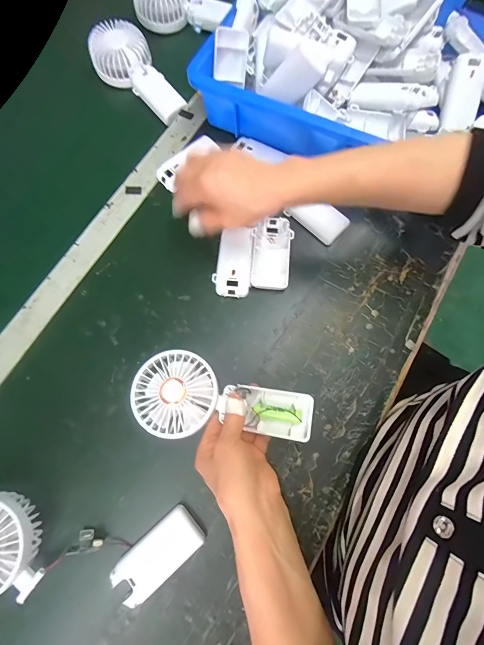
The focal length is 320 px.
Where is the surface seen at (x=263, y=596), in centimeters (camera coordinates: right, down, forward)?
(1.7, 21.4, 24.9)

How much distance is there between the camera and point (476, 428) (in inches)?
8.48

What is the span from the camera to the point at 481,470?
0.201 m

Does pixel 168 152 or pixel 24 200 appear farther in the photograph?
pixel 24 200

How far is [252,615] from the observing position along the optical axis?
0.255 meters

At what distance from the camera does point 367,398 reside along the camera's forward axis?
0.360m

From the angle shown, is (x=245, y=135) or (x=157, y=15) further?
(x=157, y=15)

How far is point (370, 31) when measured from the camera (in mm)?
409

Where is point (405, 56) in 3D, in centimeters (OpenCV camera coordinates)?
(22.4, -36.5, 43.8)

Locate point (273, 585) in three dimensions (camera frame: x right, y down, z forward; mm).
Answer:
(25, 207, 251)

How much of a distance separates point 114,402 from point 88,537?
13.3 cm

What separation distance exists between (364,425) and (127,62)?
611 millimetres

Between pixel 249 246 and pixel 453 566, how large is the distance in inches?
13.28

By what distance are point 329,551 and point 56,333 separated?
1.311 feet

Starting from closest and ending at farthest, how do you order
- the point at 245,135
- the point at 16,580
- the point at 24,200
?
the point at 16,580, the point at 245,135, the point at 24,200

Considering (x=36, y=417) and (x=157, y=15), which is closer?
(x=36, y=417)

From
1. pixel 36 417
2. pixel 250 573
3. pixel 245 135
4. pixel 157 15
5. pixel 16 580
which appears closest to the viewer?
pixel 250 573

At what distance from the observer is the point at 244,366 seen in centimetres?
36.5

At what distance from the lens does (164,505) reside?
13.35 inches

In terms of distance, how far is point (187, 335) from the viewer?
0.379m

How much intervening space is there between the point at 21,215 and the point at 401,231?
0.646m

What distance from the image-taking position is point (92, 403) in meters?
0.366

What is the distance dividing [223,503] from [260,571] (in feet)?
0.183
